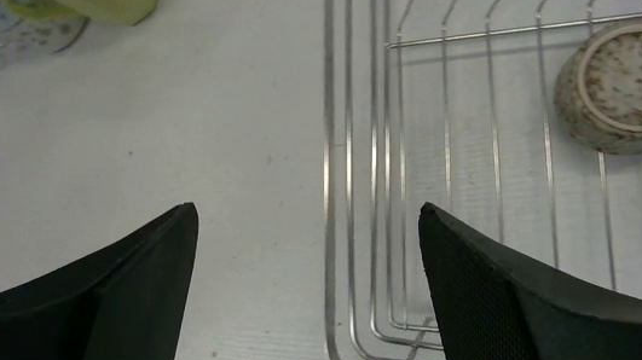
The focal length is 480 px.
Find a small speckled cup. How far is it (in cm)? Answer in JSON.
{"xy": [620, 88], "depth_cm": 24.7}
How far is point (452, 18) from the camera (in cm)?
35.3
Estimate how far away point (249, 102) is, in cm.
40.5
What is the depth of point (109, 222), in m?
0.437
